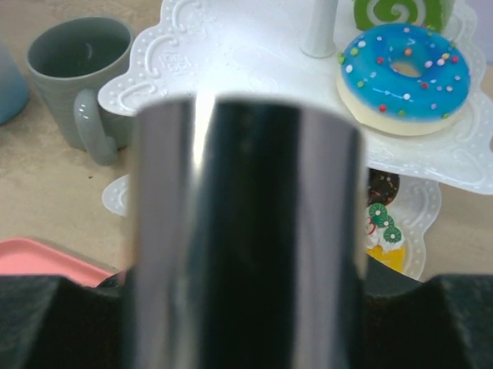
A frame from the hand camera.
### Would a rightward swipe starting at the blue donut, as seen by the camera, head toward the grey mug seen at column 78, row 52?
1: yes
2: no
2

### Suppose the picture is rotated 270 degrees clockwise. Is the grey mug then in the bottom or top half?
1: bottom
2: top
1

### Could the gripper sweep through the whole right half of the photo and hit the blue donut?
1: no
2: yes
2

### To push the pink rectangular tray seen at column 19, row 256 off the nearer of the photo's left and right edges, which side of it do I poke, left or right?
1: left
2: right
2

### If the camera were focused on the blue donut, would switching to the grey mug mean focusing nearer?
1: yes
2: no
2

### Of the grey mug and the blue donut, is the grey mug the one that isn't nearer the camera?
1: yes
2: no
1

